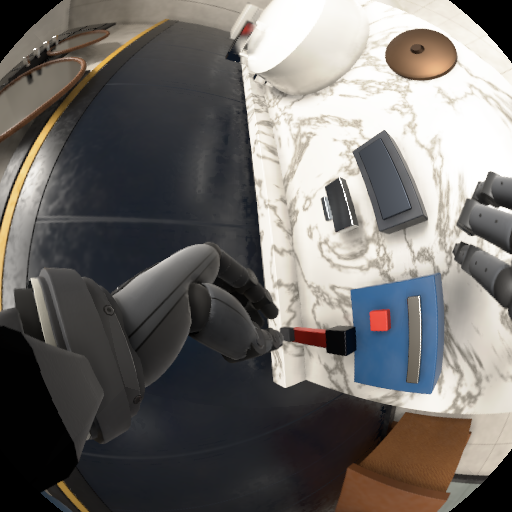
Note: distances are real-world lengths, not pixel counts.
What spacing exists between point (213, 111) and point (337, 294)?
71.6cm

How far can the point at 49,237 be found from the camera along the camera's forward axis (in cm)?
26.1

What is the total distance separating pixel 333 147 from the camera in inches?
12.91

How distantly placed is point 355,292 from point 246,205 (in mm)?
386

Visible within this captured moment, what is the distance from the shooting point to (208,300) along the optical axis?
8.5cm

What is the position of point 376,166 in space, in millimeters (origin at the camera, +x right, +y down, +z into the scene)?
(169, -125, 214)

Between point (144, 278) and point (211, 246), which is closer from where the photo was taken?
point (144, 278)

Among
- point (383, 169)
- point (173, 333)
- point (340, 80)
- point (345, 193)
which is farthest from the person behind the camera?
point (340, 80)

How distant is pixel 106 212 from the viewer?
0.347 metres

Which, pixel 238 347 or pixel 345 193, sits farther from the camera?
pixel 345 193

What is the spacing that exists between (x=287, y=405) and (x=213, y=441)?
0.235m

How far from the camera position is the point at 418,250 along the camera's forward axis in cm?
19.8

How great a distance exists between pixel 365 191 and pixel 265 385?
500mm

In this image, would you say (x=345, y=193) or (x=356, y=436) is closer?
(x=345, y=193)

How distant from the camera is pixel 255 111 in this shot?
1.710 ft

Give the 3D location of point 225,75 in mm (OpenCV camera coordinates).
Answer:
(-153, -908, 662)

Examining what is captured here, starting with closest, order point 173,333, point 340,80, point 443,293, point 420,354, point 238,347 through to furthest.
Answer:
point 173,333, point 238,347, point 420,354, point 443,293, point 340,80

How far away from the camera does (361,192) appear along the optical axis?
28.2 centimetres

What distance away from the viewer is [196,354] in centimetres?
37.7

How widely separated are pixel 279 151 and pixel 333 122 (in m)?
0.208

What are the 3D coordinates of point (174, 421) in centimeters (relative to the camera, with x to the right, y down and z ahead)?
(-18.9, 38.4, 30.3)

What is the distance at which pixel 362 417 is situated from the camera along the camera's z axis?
0.572 m

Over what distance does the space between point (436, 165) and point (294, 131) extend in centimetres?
37.6
